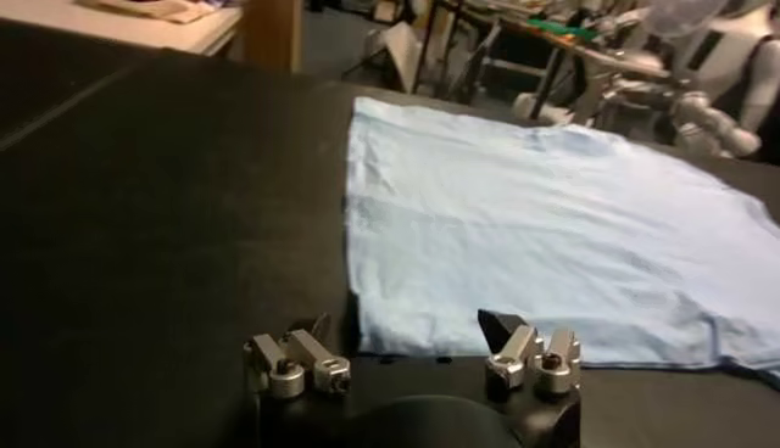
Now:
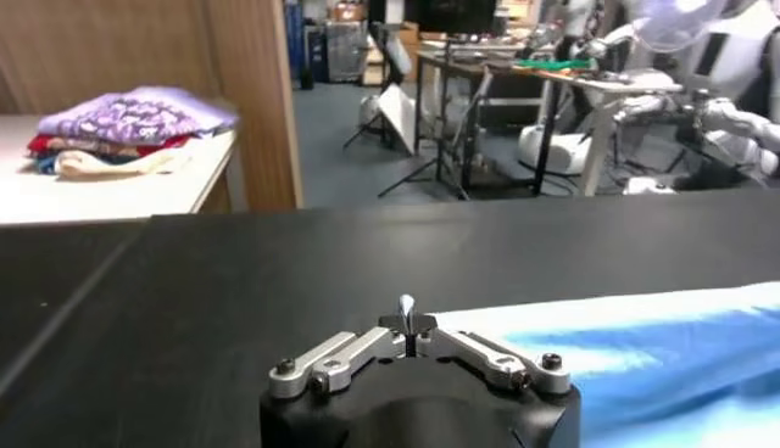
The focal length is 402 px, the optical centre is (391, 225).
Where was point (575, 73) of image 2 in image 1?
[578, 42]
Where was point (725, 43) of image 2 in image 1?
[720, 42]
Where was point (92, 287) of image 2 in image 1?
[114, 79]
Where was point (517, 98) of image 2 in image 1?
[523, 65]
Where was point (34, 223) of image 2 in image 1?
[57, 28]
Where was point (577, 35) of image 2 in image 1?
[591, 9]
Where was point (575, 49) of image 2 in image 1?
[587, 22]
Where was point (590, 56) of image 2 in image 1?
[598, 32]
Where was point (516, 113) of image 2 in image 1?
[517, 80]
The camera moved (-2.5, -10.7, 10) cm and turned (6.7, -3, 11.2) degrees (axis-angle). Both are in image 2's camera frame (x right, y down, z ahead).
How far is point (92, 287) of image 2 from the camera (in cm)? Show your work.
Same point in image 1: (114, 79)
Lens distortion: small
Corrected for the turn = (114, 79) rotated by (-6.7, 3, -11.2) degrees = (134, 184)
Shift in y = 184 − 287 = -103 px
Pixels from centre = 184 − 225 = -41 px
Depth = (focal length × move down − pixels from centre × move ahead) / shift = (402 × (-10.7) − (-41) × 10) / (-103) = (-4301.4 − (-410)) / (-103) = -3891.4 / (-103) = 37.8 cm
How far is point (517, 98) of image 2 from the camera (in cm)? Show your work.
Same point in image 1: (523, 65)
Lens distortion: small
Corrected for the turn = (523, 65) rotated by (-6.7, 3, -11.2) degrees = (512, 91)
Shift in y = 91 − 98 = -7 px, too small to triangulate
Depth ≈ 384.7 cm
